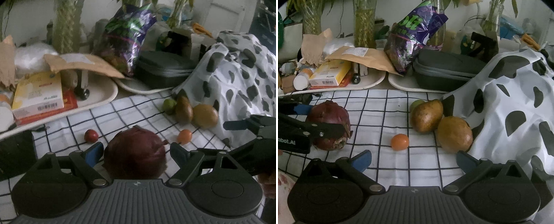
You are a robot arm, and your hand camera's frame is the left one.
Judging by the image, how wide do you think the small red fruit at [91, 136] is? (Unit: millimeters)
The width of the small red fruit at [91, 136] is 23mm.
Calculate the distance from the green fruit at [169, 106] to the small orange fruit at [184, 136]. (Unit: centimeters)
Taking depth into account, the green fruit at [169, 106] and the small orange fruit at [184, 136] are 8.0cm apart.
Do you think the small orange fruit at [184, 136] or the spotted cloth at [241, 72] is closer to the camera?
Out of the small orange fruit at [184, 136] and the spotted cloth at [241, 72], closest to the camera is the small orange fruit.
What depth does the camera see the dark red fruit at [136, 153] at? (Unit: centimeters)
The depth of the dark red fruit at [136, 153] is 11.4cm.
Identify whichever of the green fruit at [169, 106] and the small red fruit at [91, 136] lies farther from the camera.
Between the green fruit at [169, 106] and the small red fruit at [91, 136], the object deeper in the scene is the green fruit.
